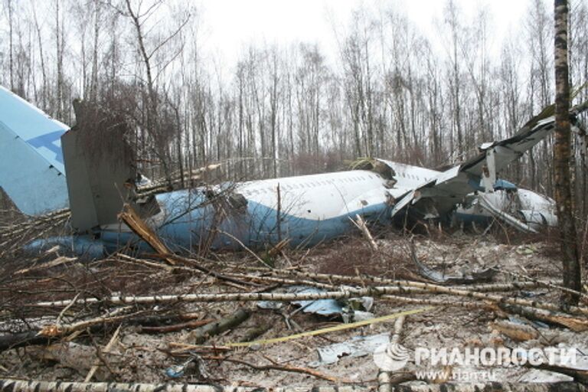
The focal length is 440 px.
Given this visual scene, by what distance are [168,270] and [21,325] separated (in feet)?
5.74

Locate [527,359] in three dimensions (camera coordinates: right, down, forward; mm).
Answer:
(1961, 1370, 3688)

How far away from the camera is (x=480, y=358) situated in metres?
3.90

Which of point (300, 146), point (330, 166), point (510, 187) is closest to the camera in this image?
point (510, 187)

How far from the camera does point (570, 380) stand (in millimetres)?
3207

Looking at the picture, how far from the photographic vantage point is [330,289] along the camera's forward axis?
5.46m

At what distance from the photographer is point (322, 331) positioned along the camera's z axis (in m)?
4.72

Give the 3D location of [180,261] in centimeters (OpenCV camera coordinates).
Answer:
(-153, 88, 591)

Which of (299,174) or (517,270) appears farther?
(299,174)

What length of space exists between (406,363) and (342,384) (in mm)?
698

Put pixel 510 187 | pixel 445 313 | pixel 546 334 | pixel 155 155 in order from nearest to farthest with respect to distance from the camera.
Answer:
1. pixel 546 334
2. pixel 445 313
3. pixel 155 155
4. pixel 510 187

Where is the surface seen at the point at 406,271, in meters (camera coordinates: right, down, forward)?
(1.79, 1.20, 6.99)

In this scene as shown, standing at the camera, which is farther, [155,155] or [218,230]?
[155,155]

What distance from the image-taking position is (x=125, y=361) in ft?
13.8

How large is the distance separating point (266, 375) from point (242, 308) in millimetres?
1847

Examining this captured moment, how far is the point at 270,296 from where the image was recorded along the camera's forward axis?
450 centimetres

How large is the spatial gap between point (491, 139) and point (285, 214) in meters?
31.1

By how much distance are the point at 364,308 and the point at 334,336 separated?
0.82 m

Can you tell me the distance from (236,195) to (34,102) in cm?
2724

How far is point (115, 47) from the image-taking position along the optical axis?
18656 mm

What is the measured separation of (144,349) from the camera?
4.23 m

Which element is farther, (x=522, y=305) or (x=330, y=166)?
(x=330, y=166)

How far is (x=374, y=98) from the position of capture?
33.2 m
